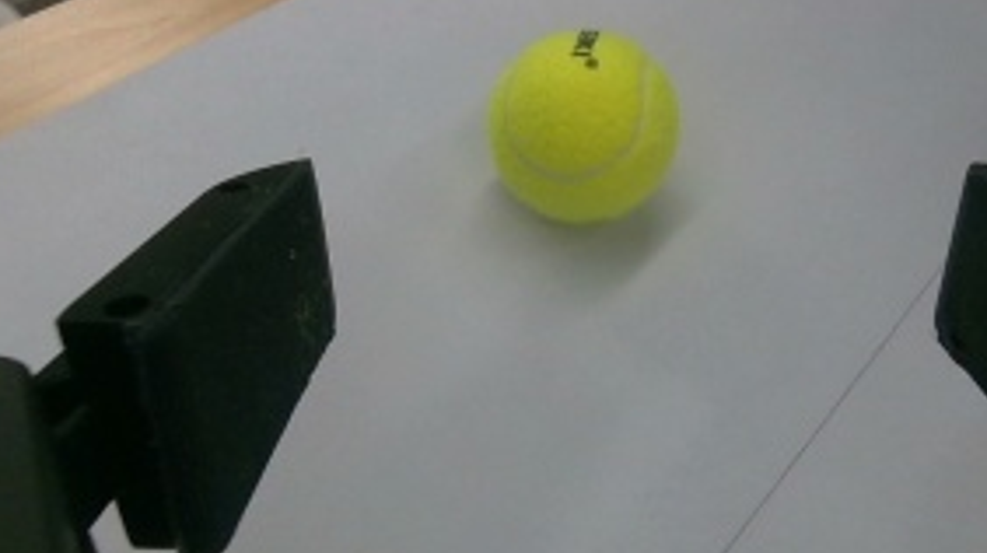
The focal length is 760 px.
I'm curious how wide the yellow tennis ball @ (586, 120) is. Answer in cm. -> Approximately 6.2 centimetres
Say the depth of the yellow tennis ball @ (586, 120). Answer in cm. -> Approximately 23.8 centimetres
